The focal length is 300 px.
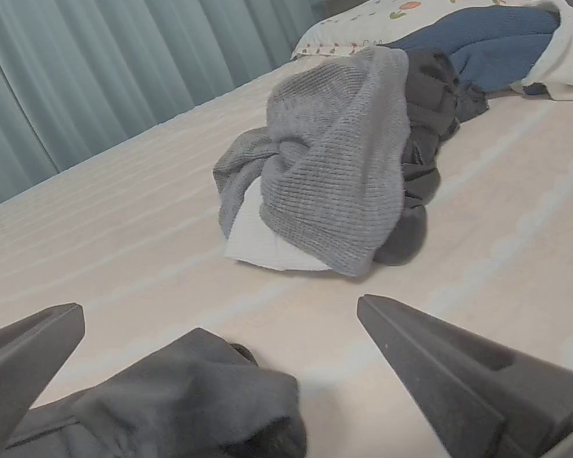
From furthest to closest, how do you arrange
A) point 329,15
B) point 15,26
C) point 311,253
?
point 329,15 → point 15,26 → point 311,253

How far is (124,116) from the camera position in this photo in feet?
3.858

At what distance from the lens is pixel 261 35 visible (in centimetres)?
123.6

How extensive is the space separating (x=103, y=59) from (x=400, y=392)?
145.9cm

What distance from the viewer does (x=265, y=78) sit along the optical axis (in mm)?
928

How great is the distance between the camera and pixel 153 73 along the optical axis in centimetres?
112.5

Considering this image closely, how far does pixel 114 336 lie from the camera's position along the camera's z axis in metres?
0.225

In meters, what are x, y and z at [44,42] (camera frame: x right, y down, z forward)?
(-1.053, -0.790, 0.861)

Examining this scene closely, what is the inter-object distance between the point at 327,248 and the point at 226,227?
120 millimetres

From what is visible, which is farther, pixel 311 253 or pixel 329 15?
pixel 329 15

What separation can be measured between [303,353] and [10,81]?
63.31 inches

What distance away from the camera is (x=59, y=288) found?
0.983ft

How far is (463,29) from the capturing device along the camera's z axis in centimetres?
28.8

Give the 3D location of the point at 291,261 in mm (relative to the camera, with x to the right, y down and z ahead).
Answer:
(4, 22, 214)

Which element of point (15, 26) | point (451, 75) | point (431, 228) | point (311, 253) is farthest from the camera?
point (15, 26)

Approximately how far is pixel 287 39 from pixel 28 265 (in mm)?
1444

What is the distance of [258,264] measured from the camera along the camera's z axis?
0.230 m

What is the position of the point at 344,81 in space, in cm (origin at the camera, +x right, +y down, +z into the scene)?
(5.1, -11.5, 22.5)

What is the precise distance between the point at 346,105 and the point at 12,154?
1626mm

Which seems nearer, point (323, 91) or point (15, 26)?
point (323, 91)

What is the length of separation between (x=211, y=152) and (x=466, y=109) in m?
0.394

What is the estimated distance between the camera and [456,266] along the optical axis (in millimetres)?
195
